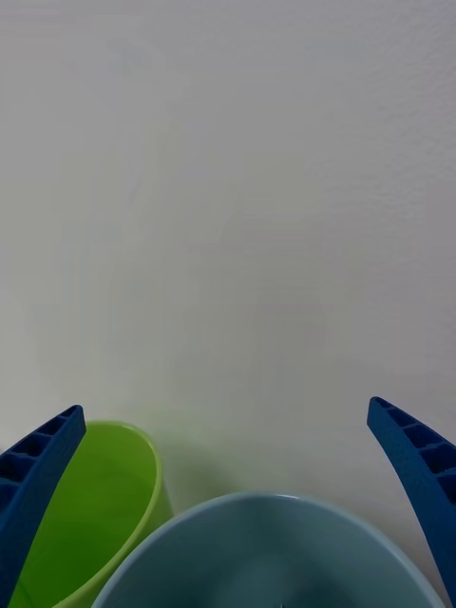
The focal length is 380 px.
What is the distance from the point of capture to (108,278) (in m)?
0.344

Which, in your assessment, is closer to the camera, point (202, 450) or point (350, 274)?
point (350, 274)

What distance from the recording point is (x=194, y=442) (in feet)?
1.226

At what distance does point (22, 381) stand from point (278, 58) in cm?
44.1

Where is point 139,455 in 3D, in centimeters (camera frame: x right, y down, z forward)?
(-7.1, 12.5, 31.2)

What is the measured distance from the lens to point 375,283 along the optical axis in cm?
25.0

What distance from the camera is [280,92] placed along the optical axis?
0.233 meters

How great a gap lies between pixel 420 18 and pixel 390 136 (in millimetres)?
58

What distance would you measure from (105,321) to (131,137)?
0.172 m

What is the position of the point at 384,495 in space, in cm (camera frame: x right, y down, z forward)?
(13.2, 15.6, 30.5)

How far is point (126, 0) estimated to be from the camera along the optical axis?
0.250m

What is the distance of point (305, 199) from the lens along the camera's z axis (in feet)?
0.817

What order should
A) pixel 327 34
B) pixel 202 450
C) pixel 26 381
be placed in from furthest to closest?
1. pixel 26 381
2. pixel 202 450
3. pixel 327 34

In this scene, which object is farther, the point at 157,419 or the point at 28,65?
the point at 157,419

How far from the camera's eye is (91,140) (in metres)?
0.301

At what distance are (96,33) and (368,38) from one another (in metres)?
0.190

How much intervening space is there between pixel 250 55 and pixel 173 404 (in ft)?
0.966

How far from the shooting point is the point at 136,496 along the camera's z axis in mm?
339

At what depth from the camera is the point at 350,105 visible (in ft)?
0.727

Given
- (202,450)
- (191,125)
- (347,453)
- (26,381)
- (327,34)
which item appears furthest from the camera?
(26,381)

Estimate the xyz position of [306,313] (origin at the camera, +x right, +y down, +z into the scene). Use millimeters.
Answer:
(61, 5, 277)

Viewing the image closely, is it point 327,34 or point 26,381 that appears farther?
point 26,381

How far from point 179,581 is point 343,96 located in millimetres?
306
